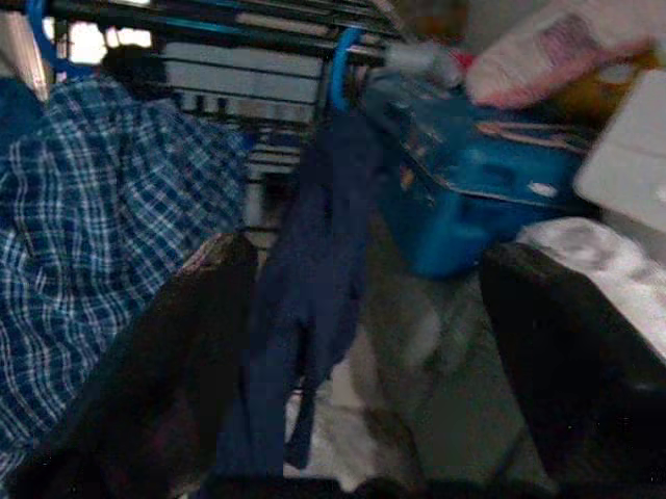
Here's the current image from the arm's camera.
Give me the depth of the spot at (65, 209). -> Approximately 28.9cm.
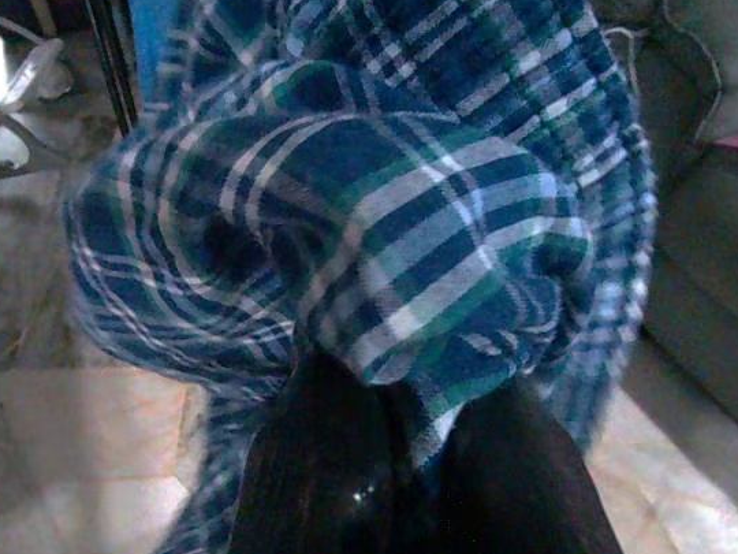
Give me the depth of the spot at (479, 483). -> Approximately 6.0cm.
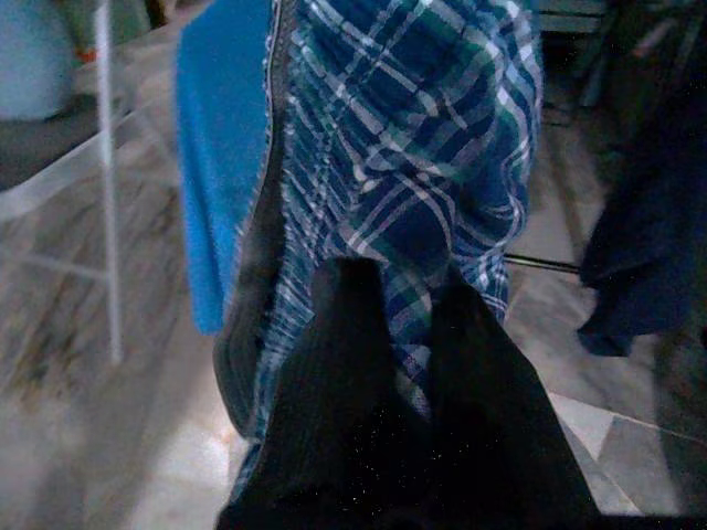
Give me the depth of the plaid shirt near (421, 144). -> Approximately 7.7cm.
